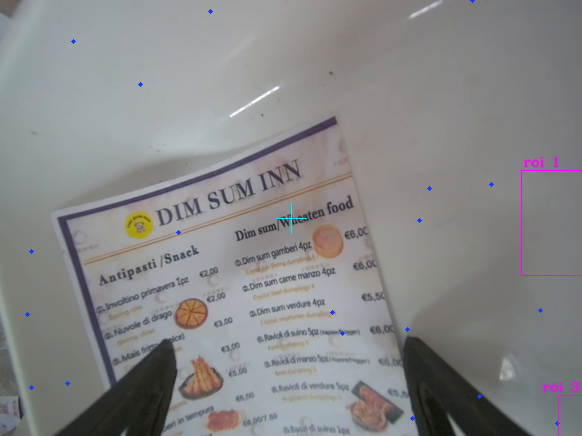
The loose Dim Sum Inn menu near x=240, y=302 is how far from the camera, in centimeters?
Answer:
12.2
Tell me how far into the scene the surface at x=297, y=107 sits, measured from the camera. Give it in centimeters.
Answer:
10.0
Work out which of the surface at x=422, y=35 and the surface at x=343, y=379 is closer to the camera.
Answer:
surface at x=422, y=35
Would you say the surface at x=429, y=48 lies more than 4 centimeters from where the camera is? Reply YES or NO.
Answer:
YES.
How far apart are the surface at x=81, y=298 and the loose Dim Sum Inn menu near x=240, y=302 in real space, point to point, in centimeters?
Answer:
8.4
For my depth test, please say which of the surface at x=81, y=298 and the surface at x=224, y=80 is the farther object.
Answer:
surface at x=81, y=298
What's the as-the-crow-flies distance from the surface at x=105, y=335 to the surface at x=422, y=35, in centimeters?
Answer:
18.8
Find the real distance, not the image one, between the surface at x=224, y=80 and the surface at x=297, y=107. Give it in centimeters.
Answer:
3.4
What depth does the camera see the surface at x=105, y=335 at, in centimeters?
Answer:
13.0
